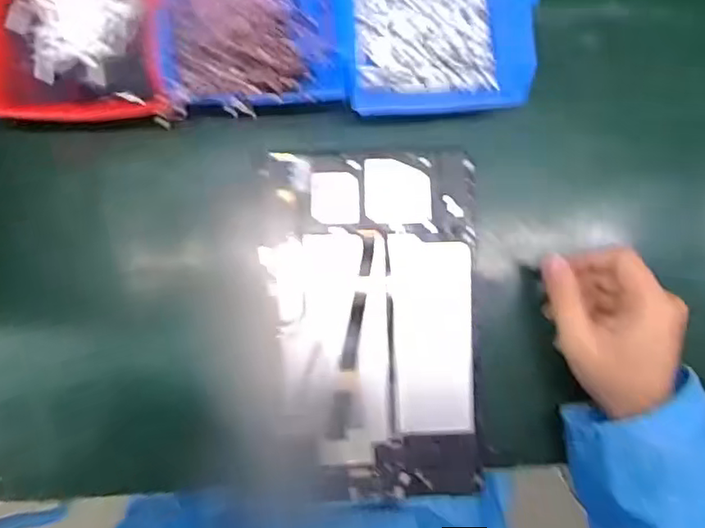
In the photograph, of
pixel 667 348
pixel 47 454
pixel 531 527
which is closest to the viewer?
pixel 667 348

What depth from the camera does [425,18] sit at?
1.524 ft

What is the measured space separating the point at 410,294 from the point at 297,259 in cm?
8.4

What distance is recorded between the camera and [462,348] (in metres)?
0.444

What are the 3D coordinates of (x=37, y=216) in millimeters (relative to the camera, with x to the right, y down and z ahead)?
(-220, -33, 434)

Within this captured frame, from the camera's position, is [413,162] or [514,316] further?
[514,316]

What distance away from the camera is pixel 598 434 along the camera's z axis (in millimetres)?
423

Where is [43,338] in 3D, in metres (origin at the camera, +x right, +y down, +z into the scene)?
(-0.221, 0.053, 0.445)

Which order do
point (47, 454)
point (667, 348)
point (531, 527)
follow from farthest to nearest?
point (531, 527)
point (47, 454)
point (667, 348)

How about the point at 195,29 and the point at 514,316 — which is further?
the point at 514,316

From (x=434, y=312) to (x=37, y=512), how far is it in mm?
313

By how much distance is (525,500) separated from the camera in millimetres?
642

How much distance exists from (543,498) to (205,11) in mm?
561

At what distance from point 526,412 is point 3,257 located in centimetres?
40.5

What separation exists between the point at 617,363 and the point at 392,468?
0.170 meters

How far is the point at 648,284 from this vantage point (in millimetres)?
408

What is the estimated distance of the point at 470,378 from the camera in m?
0.442

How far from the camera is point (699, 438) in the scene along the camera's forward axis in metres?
0.417

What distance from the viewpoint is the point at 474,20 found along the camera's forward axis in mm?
465

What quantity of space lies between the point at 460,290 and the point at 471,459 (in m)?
0.120

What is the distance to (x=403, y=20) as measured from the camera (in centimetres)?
46.5

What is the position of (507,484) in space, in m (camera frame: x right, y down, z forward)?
(0.157, 0.223, 0.629)
